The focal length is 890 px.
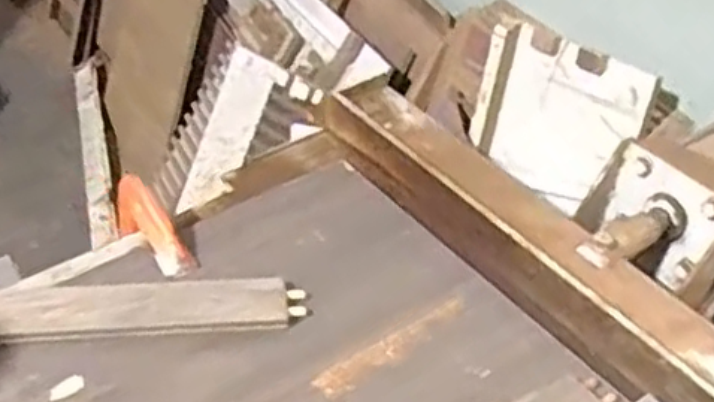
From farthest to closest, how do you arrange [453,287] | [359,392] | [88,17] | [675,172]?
[88,17], [675,172], [453,287], [359,392]

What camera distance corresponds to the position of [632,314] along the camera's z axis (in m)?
0.822

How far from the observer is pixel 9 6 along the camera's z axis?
2.643m

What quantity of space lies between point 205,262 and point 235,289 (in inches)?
2.70

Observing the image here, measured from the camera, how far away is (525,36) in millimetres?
1235

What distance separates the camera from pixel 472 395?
743mm

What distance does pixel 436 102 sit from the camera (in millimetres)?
1453

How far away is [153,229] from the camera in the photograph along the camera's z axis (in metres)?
0.883

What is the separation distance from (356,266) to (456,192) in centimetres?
13.4

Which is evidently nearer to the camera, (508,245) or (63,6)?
(508,245)

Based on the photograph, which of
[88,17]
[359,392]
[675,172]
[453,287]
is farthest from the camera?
[88,17]

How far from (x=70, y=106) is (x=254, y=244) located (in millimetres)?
1543

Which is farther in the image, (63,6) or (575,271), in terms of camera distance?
(63,6)

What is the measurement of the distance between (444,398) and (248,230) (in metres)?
0.265

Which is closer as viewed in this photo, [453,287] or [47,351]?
[47,351]

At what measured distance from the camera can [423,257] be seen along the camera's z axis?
85.2 cm

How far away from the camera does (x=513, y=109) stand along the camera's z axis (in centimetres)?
129.9

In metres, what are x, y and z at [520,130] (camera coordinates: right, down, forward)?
(0.240, -0.103, 1.304)

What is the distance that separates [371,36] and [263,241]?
0.933m

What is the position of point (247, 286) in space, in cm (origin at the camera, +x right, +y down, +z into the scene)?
(-9.9, 7.7, 79.9)

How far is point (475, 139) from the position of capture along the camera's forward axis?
52.77 inches

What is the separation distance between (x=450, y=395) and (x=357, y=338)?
96 mm

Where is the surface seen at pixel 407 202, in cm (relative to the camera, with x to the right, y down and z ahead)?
(5.3, 0.2, 93.6)
